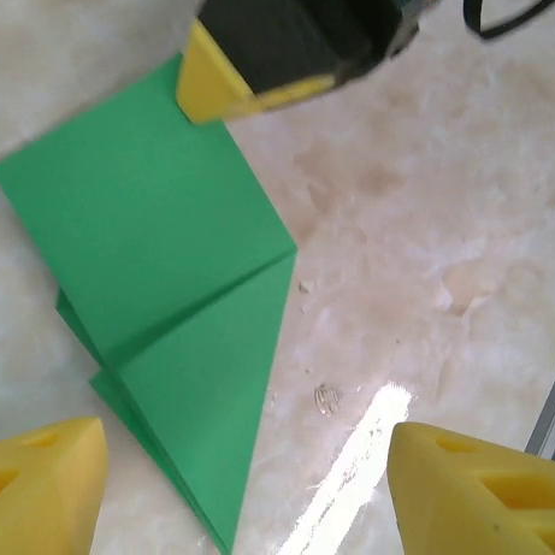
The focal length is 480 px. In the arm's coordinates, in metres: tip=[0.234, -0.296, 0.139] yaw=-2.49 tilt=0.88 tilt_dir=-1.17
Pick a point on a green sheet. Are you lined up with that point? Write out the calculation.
Green sheet: at (165, 244)
Going straight down, the gripper lands at: (174, 450)
Error right in the image: about -0.011 m
Error up in the image: about 0.078 m
Image right, in the arm's axes = (cos(yaw), sin(yaw)) = (cos(-2.49), sin(-2.49)) = (-0.795, -0.606)
Image up, in the arm's axes = (-sin(yaw), cos(yaw)) = (0.606, -0.795)
Move = error right * image right + error up * image up = -0.011 * (-0.795, -0.606) + 0.078 * (0.606, -0.795) = (0.056, -0.055) m
Target = tip + move = (0.234, -0.296) + (0.056, -0.055) = (0.290, -0.351) m
Length of the move = sqrt(0.056^2 + (-0.055)^2) = 0.078 m
Lined up (within 0.02 m)? 0.078 >= 0.02, so no
